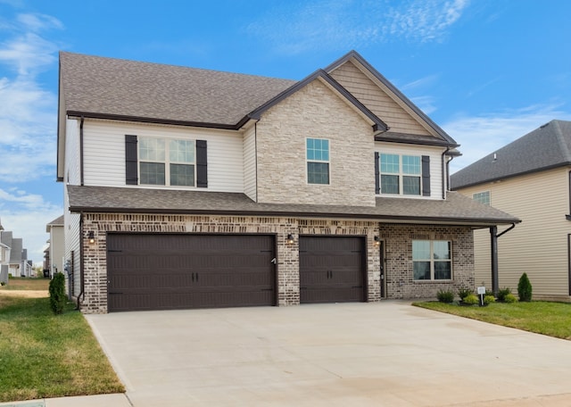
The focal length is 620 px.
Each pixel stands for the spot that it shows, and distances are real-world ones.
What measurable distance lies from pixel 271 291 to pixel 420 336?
20.8 ft

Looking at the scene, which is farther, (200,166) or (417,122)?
(417,122)

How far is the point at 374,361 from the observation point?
421 inches

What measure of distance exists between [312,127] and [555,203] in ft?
40.0

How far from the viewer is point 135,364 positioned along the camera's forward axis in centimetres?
1002

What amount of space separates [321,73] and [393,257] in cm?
699

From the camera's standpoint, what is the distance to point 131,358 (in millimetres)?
10516

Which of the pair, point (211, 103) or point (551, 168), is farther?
point (551, 168)

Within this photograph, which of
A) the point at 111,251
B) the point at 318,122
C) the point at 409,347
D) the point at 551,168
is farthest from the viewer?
the point at 551,168

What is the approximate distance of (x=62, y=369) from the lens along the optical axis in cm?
916

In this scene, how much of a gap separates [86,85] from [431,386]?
16.0m

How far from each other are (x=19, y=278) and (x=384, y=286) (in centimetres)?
5198

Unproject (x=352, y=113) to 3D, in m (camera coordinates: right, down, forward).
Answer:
(2.25, -2.99, 20.59)

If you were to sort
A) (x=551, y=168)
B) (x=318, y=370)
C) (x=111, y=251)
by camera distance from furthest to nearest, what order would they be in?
(x=551, y=168) > (x=111, y=251) > (x=318, y=370)

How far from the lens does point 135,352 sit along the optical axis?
1106 centimetres

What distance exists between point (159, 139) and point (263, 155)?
129 inches

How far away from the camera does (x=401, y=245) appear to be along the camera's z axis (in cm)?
2216

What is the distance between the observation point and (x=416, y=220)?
67.2ft

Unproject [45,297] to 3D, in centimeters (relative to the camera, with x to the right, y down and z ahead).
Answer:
(-950, 373, 2447)

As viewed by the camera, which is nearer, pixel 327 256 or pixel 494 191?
pixel 327 256

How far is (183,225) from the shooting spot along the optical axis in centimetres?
1762

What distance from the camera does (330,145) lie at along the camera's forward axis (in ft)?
66.3

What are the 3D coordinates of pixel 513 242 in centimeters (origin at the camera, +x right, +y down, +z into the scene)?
(1031, 176, 2791)
